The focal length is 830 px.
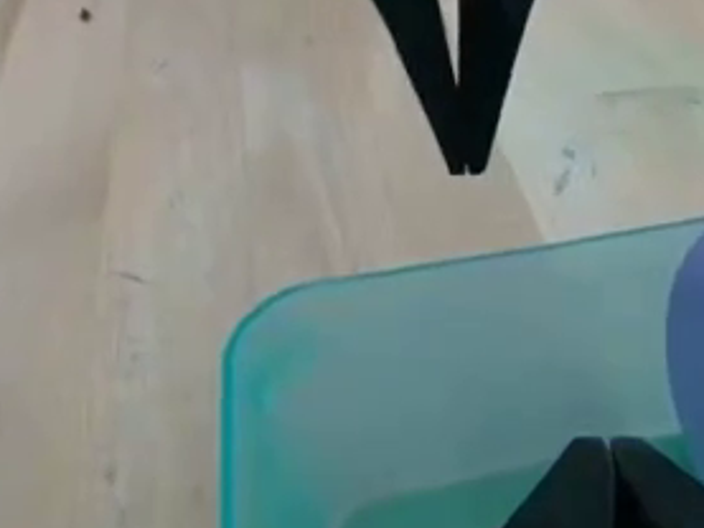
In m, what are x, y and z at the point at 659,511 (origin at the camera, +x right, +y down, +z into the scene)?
(0.030, 0.024, 0.075)

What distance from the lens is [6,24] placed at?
388 mm

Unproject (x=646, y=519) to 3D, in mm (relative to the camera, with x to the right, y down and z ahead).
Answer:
(29, 25, 76)

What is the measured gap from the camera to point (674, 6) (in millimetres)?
372

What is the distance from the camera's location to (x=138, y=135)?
330 mm

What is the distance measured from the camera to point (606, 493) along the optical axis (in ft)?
0.266

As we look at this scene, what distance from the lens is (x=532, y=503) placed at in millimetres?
79

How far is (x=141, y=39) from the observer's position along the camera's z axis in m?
0.376

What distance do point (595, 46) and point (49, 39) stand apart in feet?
0.750

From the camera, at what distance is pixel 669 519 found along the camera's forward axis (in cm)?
7.3

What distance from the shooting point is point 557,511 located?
0.077 m

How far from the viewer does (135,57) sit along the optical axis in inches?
14.40

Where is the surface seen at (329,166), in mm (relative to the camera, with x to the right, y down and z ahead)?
(-7, -35, 310)
